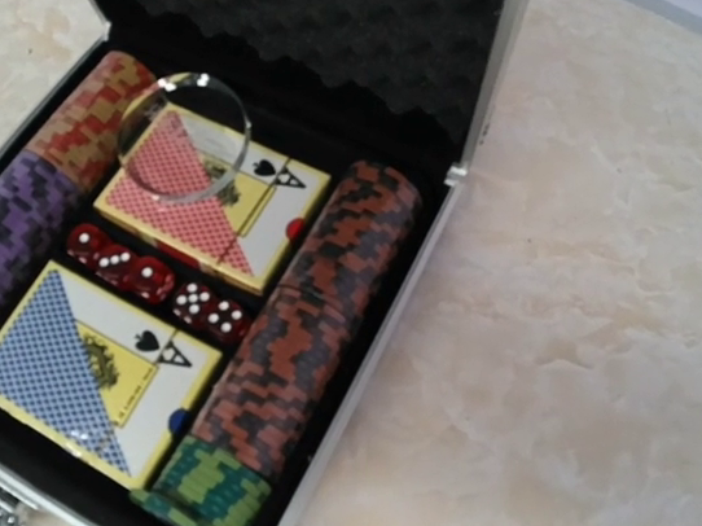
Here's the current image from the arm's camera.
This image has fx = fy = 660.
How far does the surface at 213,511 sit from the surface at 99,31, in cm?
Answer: Estimated: 29.0 centimeters.
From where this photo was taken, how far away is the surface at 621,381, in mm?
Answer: Maybe 296 millimeters.
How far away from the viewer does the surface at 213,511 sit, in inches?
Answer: About 8.7 inches.
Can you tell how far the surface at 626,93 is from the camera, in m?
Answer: Depth: 0.373 meters.
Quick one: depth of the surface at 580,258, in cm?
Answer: Roughly 32.3 centimeters from the viewpoint.
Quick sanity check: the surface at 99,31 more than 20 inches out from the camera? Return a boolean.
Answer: false
